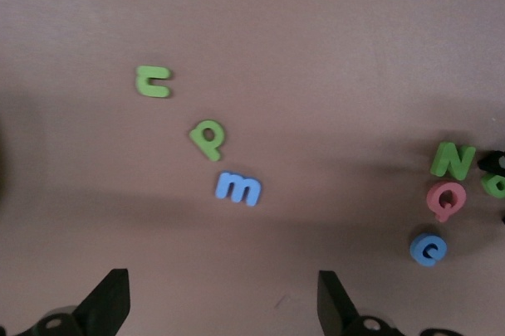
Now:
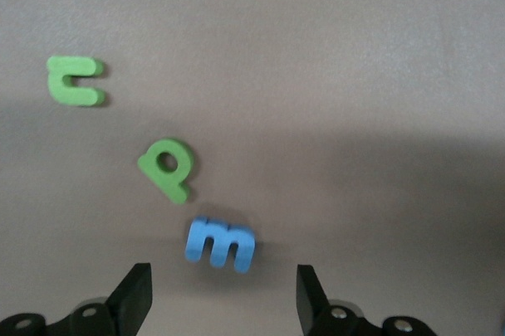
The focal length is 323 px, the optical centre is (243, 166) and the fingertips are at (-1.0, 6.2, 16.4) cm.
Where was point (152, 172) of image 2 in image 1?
[198, 141]
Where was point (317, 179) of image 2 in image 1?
[301, 149]
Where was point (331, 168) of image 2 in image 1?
[310, 142]
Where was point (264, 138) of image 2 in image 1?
[269, 122]
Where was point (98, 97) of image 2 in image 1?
[167, 92]
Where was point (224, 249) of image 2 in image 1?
[241, 191]
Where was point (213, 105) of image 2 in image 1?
[238, 100]
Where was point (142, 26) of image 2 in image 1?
[196, 49]
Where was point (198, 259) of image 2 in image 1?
[224, 196]
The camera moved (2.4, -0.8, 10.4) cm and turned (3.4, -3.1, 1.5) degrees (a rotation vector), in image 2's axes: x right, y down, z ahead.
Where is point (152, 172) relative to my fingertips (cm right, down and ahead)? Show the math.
In image 1: (198, 141)
Lens distortion: small
With the camera's turn undone = (198, 141) rotated by (-3.4, 3.1, -1.5) degrees = (215, 161)
Shift in x = 215 - 152 = 63 px
Pixels from centre = 215 - 243 = -28 px
Depth = (focal length * move right - pixels from centre * move ahead) / shift = (323 * 2.4 - (-28) * 10.4) / 63 = (775.2 - (-291.2)) / 63 = 1066.4 / 63 = 16.9 cm
Right of the camera = (x - centre x) * depth / focal length = (152 - 243) * 16.9 / 323 = -4.8 cm
Down from the camera = (y - centre y) * depth / focal length = (172 - 166) * 16.9 / 323 = 0.3 cm
Offset = (right, down, depth) - fingertips = (-4.8, 0.3, 16.9) - (-1.0, 6.2, 16.4) = (-3.8, -5.9, 0.5) cm
Between the fingers? no
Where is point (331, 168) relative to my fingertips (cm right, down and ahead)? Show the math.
In image 1: (310, 142)
Lens distortion: small
With the camera's turn undone = (310, 142) rotated by (-3.4, 3.1, -1.5) degrees = (328, 159)
Shift in y = 159 - 168 = -9 px, too small to triangulate
Depth: about 17.1 cm
Right of the camera = (x - centre x) * depth / focal length = (331 - 243) * 17.1 / 323 = 4.7 cm
Down from the camera = (y - centre y) * depth / focal length = (168 - 166) * 17.1 / 323 = 0.1 cm
Offset = (right, down, depth) - fingertips = (4.7, 0.1, 17.1) - (-1.0, 6.2, 16.4) = (5.7, -6.1, 0.7) cm
Between the fingers? no
